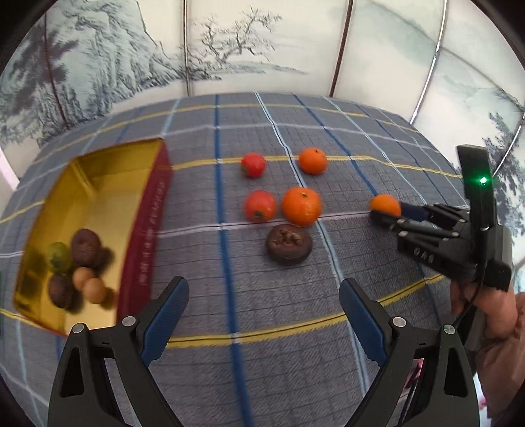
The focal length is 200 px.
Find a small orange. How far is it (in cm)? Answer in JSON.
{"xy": [385, 204], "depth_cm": 20.0}
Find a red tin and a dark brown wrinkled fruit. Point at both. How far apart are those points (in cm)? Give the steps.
Red tin: pixel (149, 236), depth ≈ 16.5 cm
Dark brown wrinkled fruit: pixel (289, 245), depth ≈ 17.0 cm
Offset across the image ≈ 12.7 cm
Depth offset = 17.0 − 16.5 = 0.5 cm
Distance = √(offset across the image² + depth offset²) = √(12.7² + 0.5²) = 12.7 cm
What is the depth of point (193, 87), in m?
0.516
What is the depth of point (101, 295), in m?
0.133
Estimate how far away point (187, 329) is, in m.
0.140
